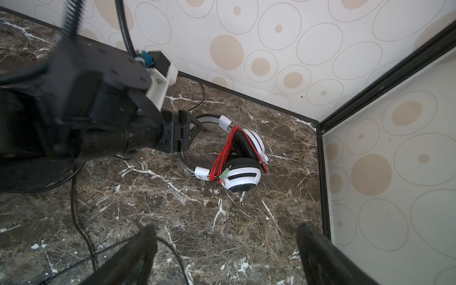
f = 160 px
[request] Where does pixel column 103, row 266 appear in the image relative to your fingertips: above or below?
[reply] Below.
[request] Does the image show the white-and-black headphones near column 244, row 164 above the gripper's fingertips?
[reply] Yes.
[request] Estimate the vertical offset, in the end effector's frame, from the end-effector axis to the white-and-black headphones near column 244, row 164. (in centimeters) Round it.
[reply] 11 centimeters down.
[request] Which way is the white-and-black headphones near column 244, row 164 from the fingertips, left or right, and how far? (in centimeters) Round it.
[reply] 4 centimeters right.
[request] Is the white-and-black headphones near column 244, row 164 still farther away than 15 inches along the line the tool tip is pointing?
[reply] No.
